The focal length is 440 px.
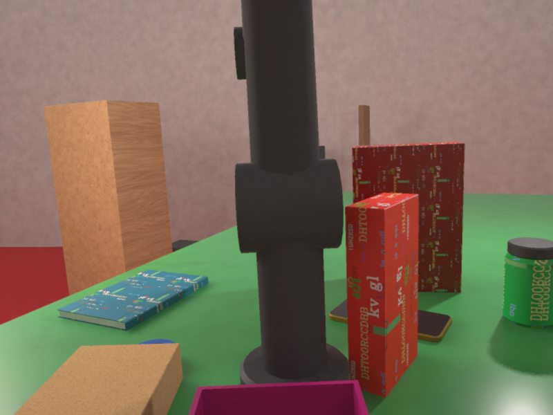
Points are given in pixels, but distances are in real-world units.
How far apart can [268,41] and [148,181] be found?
167.0 centimetres

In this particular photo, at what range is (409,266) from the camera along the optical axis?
1.484 ft

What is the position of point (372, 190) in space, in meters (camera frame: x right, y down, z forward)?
(0.145, -0.026, 0.668)

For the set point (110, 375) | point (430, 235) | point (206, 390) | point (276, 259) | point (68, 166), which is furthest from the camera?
point (68, 166)

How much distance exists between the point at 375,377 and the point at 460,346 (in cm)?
14.6

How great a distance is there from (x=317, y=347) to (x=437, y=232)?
13.47 inches

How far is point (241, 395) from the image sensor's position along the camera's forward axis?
32.5 cm

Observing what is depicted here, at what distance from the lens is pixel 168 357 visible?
435mm

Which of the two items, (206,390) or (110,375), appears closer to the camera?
(206,390)

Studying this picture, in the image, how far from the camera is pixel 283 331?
39.0cm

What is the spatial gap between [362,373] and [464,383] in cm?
10.4

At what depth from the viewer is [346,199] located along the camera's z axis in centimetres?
158.6

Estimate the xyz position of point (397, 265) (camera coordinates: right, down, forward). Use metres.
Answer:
(0.117, 0.056, 0.424)

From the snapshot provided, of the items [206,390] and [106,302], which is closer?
[206,390]

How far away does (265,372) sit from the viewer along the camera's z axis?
1.346 ft

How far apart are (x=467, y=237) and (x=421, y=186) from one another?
408 millimetres

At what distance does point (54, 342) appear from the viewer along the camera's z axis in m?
0.57

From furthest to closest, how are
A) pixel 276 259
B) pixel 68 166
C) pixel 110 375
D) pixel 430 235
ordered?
1. pixel 68 166
2. pixel 430 235
3. pixel 110 375
4. pixel 276 259

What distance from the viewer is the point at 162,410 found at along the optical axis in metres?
0.40

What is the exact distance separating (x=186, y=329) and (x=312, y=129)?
1.135 feet

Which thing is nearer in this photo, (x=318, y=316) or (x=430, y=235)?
(x=318, y=316)

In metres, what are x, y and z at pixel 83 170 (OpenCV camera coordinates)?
(-0.800, -0.154, 1.830)

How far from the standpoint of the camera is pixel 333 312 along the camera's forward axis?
23.69 inches
